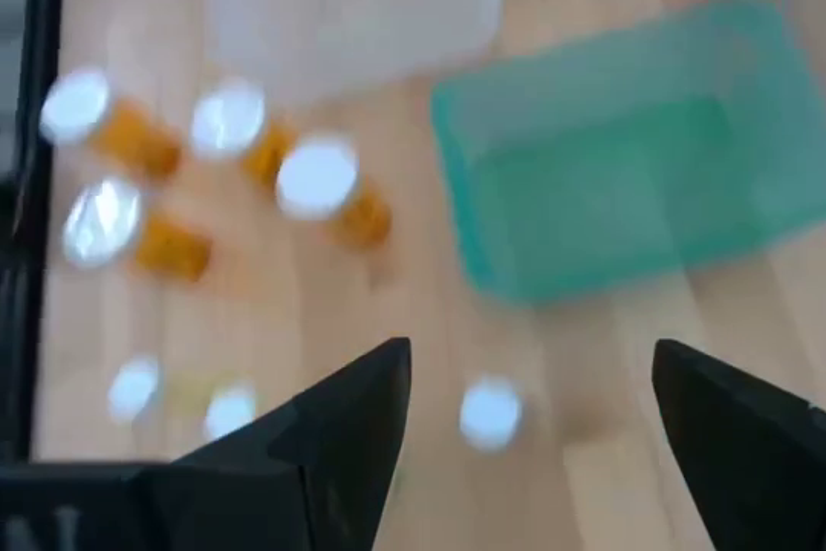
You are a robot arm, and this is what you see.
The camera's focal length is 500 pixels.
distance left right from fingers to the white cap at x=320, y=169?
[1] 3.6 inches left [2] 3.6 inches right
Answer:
1
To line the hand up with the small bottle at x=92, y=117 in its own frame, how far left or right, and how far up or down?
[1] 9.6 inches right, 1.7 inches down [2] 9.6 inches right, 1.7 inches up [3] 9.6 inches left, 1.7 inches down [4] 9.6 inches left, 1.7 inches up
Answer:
4
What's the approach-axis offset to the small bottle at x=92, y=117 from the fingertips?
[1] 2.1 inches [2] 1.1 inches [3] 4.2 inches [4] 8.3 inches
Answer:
4
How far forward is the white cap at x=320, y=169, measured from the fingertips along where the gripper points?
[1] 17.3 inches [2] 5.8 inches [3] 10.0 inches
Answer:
2
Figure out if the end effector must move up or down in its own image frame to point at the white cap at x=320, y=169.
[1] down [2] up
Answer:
2
